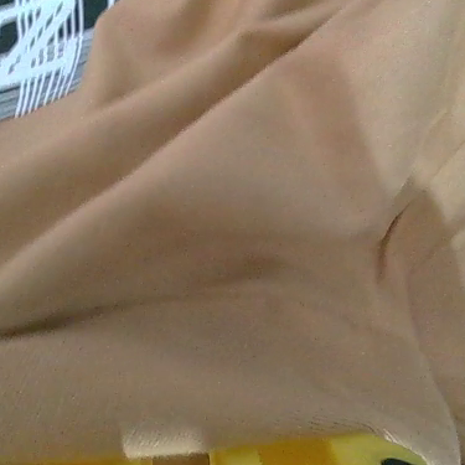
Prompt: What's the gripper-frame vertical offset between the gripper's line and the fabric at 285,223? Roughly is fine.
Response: 1 inch up

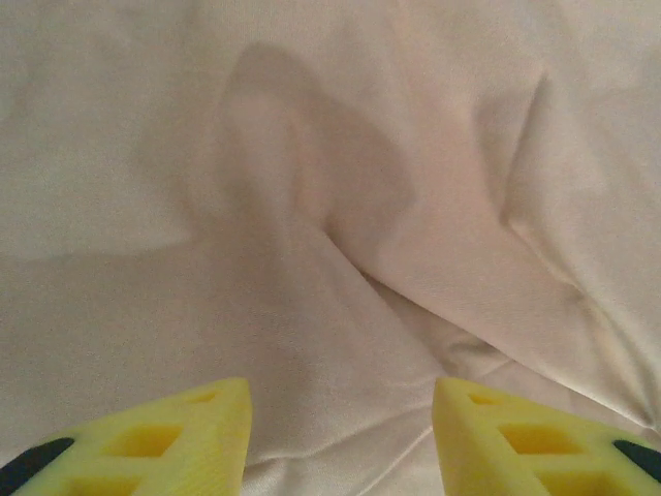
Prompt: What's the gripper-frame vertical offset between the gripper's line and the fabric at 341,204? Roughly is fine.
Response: 1 inch up

